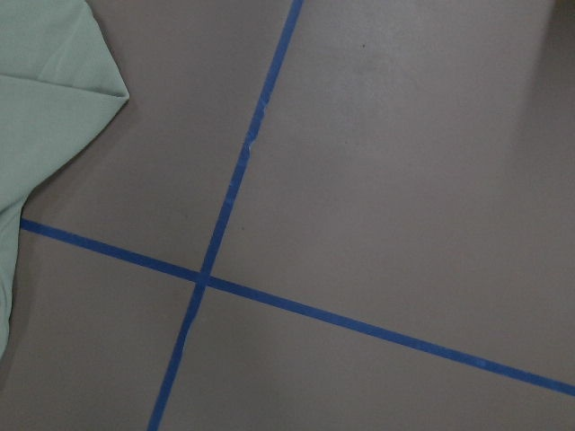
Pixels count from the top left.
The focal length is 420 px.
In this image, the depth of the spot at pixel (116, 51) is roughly 39.7 cm.
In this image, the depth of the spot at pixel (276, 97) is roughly 40.3 cm.
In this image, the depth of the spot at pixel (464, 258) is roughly 40.6 cm.
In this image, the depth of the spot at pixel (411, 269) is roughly 40.3 cm.
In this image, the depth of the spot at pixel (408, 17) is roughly 41.4 cm.
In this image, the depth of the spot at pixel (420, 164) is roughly 40.8 cm.
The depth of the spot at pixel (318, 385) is 39.3 cm.
